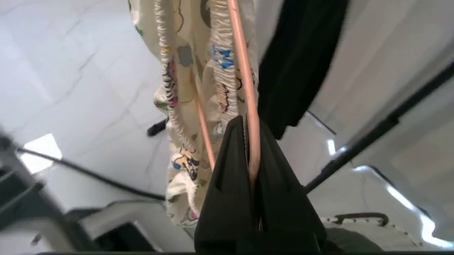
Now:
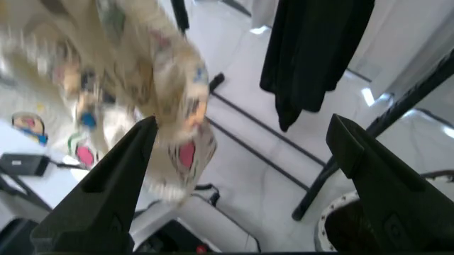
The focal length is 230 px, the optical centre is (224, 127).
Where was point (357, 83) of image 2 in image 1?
[325, 133]
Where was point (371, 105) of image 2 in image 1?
[332, 154]
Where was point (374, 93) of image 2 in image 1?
[336, 144]
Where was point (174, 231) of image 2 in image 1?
[128, 234]
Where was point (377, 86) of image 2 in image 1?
[339, 139]
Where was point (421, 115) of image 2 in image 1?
[372, 172]
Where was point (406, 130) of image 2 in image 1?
[358, 183]
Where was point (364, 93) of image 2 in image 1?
[328, 144]
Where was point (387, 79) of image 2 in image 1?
[347, 135]
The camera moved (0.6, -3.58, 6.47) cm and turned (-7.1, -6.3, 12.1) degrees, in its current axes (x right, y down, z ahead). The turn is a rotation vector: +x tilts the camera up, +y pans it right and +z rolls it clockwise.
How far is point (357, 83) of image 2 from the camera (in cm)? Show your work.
Match in image 1: (325, 133)
Lens distortion: small
Without the rotation = (325, 133) rotated by (7.1, 6.3, -12.1) degrees = (354, 79)
Shift in y = 79 - 83 = -4 px, too small to triangulate
Depth ≈ 125.3 cm
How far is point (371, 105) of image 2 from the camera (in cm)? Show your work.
Match in image 1: (332, 154)
Lens distortion: small
Without the rotation = (332, 154) rotated by (7.1, 6.3, -12.1) degrees = (365, 99)
Shift in x = 365 - 371 = -6 px, too small to triangulate
Depth ≈ 117.7 cm
